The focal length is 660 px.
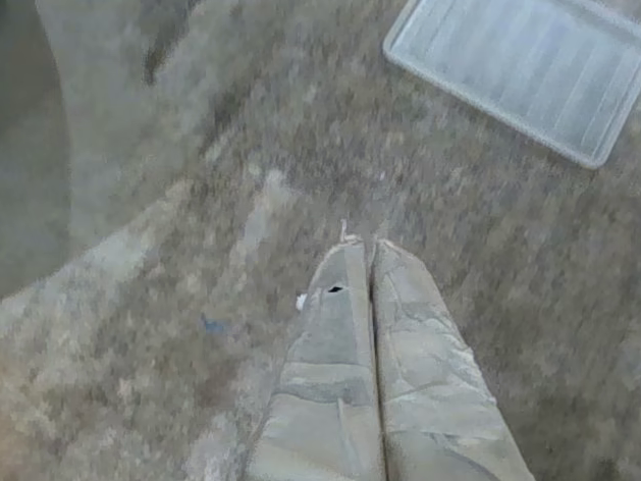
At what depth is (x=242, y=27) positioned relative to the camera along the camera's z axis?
0.747m

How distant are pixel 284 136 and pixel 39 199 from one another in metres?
0.262

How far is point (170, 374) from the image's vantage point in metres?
0.637

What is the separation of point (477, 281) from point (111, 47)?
1.526 feet

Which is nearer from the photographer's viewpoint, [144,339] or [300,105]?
[144,339]

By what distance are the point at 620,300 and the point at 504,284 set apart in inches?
4.91

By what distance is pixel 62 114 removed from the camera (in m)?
0.701

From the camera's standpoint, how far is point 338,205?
0.701 m

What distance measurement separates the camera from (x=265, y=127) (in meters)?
0.717

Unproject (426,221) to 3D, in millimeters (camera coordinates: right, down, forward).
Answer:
(111, -18, 705)

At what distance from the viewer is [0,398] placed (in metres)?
0.615

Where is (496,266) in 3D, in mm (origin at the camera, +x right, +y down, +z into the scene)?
(184, 29, 698)

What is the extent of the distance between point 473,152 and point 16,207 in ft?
1.585

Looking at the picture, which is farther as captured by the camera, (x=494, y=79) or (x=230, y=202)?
(x=494, y=79)

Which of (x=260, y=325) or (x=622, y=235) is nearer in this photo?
(x=260, y=325)

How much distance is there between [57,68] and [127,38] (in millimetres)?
82

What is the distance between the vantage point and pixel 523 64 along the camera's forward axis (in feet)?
2.505

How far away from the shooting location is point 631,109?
0.762 metres

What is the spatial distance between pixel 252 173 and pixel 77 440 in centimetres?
31.9

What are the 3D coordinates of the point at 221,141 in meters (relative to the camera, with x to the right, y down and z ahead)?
(-0.106, -0.104, 0.709)

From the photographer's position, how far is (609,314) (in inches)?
27.31
